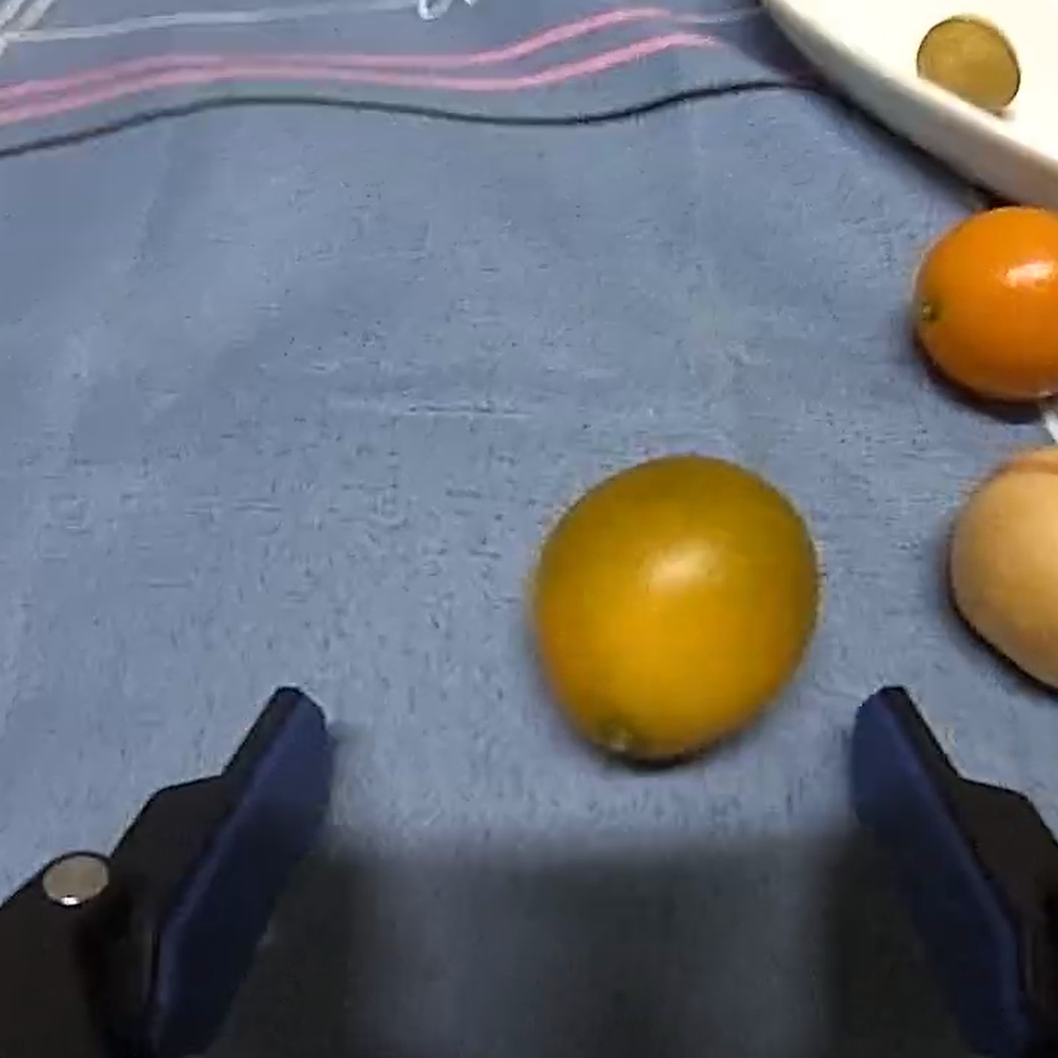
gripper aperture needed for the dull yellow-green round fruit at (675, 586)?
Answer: 3.8 cm.
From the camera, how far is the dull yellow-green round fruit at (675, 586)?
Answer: 10.8 cm.
